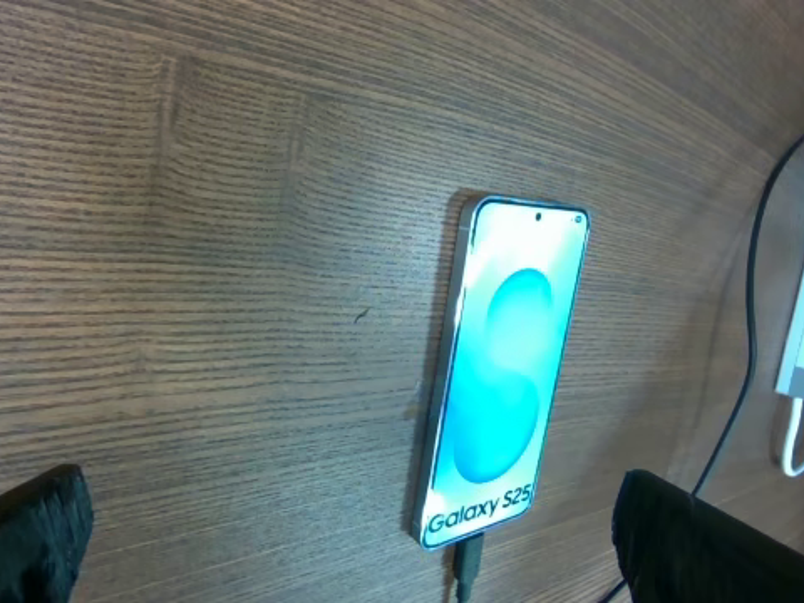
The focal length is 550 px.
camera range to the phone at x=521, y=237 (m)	0.207
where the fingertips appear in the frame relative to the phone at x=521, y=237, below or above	below
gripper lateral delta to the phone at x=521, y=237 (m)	0.062 to the right
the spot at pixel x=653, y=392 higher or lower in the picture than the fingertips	higher
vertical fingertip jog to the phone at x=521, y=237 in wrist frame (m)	0.004 up
